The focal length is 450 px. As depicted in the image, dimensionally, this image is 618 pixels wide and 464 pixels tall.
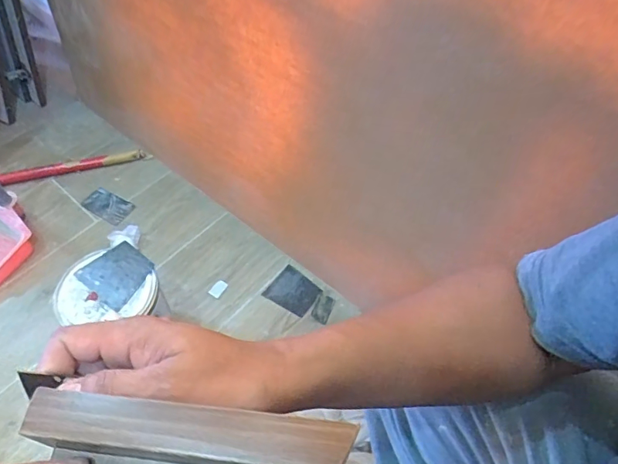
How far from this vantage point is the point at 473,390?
339 mm

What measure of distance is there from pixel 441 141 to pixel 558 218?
167mm

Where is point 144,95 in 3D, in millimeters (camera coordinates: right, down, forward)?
(-378, -312, 993)

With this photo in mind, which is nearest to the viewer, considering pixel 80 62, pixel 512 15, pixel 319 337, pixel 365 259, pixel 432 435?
pixel 319 337

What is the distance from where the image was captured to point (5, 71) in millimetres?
1128

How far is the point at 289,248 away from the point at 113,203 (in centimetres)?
44.7

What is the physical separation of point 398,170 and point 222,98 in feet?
1.233

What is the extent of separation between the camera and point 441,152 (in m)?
0.605

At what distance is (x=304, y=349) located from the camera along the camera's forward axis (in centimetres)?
27.3

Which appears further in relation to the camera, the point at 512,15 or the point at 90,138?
the point at 90,138

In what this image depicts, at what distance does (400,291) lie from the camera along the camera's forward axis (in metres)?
0.822

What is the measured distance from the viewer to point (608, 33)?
0.423m

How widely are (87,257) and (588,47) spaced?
72.2 cm

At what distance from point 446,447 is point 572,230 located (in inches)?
12.36

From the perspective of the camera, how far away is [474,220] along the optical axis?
0.657 m

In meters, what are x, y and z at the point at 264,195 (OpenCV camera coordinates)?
(-0.091, -0.074, 0.901)

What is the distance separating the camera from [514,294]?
0.344 meters

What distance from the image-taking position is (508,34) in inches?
18.85

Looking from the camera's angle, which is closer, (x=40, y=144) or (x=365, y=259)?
(x=365, y=259)

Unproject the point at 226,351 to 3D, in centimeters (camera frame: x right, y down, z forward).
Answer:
(-4.6, 6.7, 24.7)

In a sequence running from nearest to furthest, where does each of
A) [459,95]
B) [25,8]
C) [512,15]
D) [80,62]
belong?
[512,15], [459,95], [80,62], [25,8]

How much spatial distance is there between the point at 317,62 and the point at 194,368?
0.512 metres

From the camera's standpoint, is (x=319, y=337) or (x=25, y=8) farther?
(x=25, y=8)
